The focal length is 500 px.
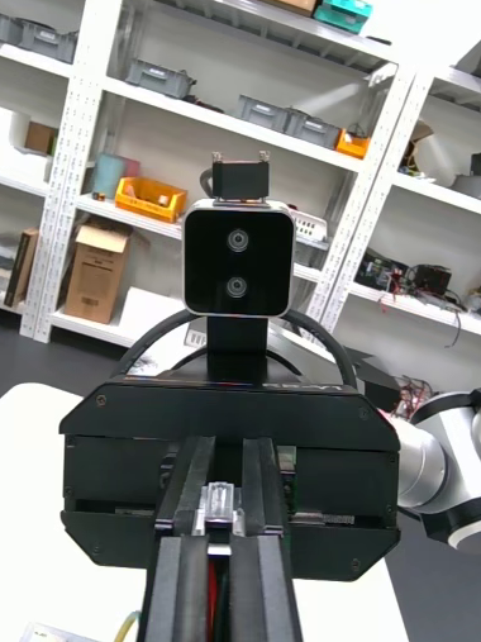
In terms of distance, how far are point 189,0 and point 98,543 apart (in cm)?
262.4

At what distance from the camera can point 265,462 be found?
13.9 cm

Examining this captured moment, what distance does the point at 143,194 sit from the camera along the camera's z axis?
2.58 metres

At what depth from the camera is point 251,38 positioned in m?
2.47

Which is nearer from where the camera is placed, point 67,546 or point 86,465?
point 86,465

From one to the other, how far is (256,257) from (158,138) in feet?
8.66

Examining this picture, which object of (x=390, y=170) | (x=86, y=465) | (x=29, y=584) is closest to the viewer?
(x=86, y=465)

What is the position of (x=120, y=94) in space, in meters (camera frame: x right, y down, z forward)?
(-0.537, -1.020, 2.223)

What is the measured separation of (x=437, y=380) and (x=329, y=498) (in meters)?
3.03

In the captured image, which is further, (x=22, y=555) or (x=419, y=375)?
(x=419, y=375)

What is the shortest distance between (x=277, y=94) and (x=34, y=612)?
2524 mm

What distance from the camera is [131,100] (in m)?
2.57

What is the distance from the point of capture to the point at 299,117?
230.8 centimetres

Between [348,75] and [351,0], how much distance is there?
0.49m

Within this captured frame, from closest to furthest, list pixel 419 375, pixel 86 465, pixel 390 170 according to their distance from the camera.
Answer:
pixel 86 465, pixel 390 170, pixel 419 375

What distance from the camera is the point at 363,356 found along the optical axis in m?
2.93

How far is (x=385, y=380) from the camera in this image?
2.69 metres

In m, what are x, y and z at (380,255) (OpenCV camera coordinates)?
(0.719, -0.339, 2.572)

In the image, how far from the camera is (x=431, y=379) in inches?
116.64

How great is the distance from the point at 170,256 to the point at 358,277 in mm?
1010

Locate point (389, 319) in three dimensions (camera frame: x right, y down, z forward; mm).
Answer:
(852, -7, 2864)

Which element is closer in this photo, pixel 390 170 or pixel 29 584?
pixel 29 584

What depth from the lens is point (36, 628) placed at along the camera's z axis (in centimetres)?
38.1
